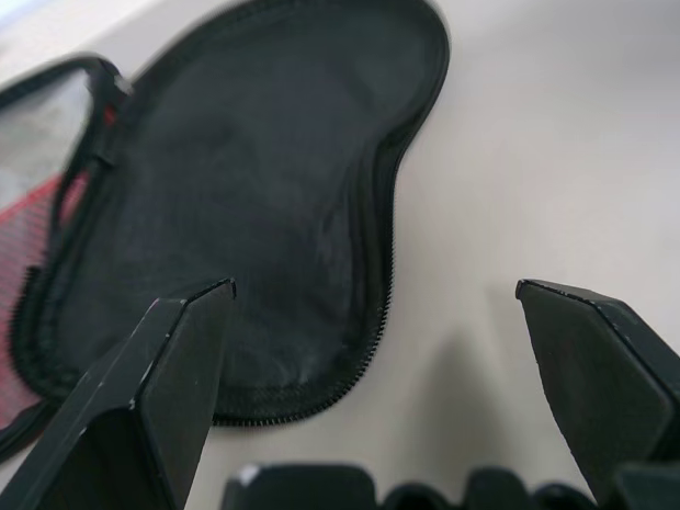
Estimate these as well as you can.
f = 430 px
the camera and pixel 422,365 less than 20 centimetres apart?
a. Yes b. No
a
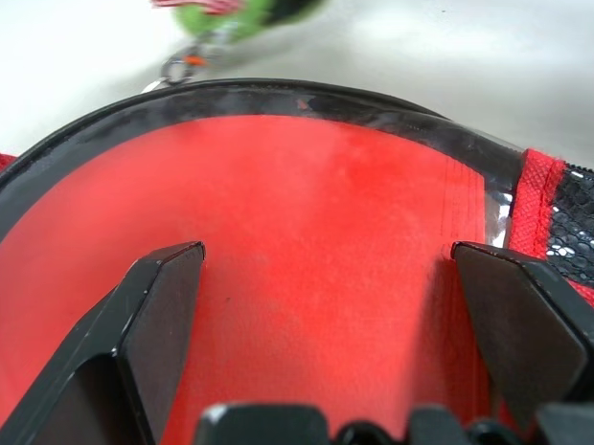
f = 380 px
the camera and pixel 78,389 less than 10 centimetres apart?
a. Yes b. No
a
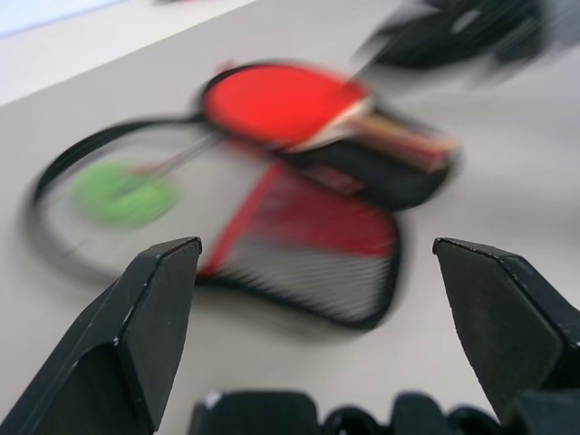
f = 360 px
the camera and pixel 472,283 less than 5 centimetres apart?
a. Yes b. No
b
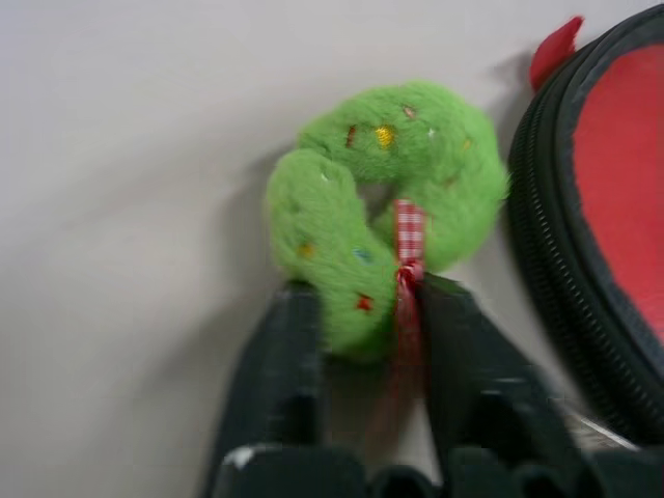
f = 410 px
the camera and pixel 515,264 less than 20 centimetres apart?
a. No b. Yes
b
